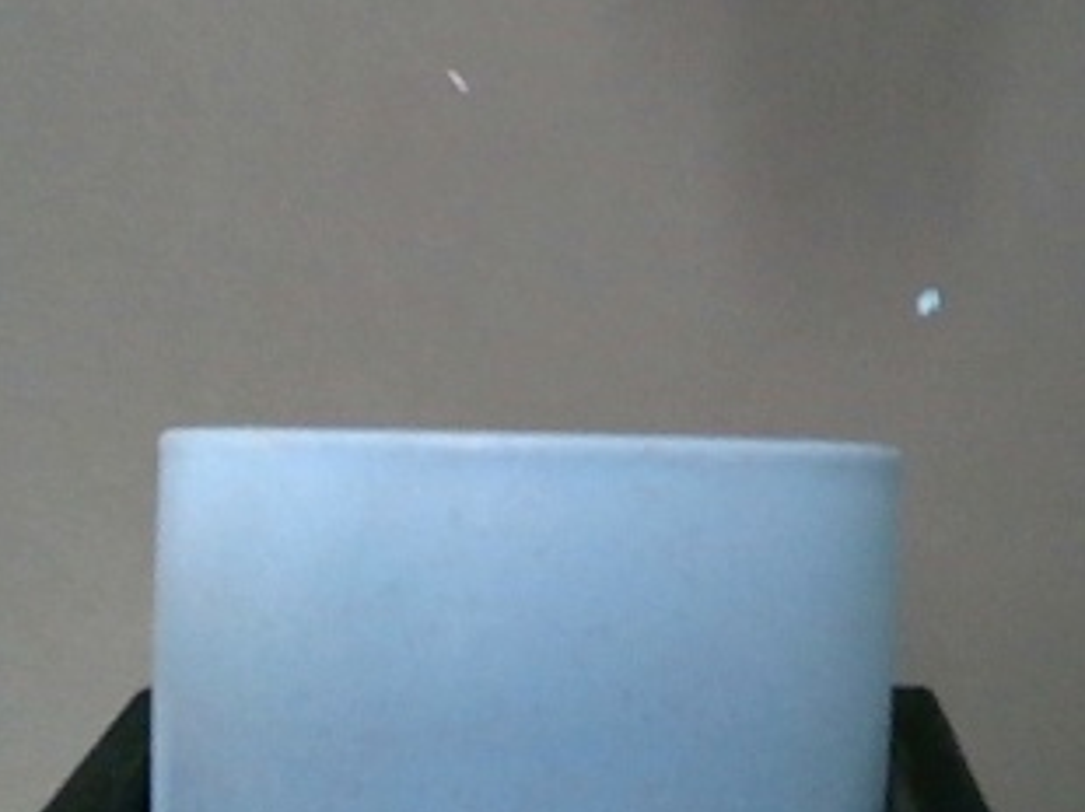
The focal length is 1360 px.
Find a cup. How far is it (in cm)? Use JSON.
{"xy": [523, 712], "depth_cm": 11.5}
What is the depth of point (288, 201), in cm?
38.1
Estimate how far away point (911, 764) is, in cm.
13.3
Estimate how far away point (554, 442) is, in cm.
11.3
